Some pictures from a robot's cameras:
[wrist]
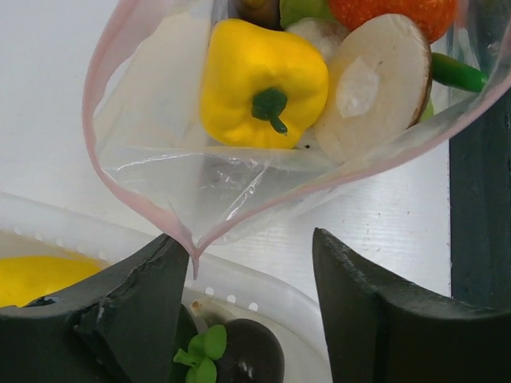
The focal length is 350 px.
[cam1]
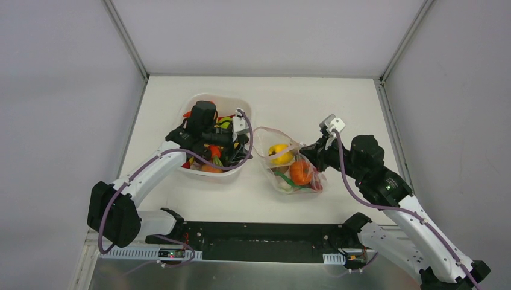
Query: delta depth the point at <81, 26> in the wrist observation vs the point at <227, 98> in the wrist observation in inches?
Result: 7.6
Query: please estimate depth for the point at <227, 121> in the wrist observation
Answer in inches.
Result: 7.9
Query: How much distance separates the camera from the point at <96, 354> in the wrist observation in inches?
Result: 2.5
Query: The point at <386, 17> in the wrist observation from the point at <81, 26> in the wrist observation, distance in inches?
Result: 13.6
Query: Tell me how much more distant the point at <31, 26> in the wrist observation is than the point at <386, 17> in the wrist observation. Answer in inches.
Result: 8.3
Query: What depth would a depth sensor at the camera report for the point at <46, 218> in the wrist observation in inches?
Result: 7.1
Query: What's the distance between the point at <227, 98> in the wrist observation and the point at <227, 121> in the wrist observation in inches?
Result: 0.6
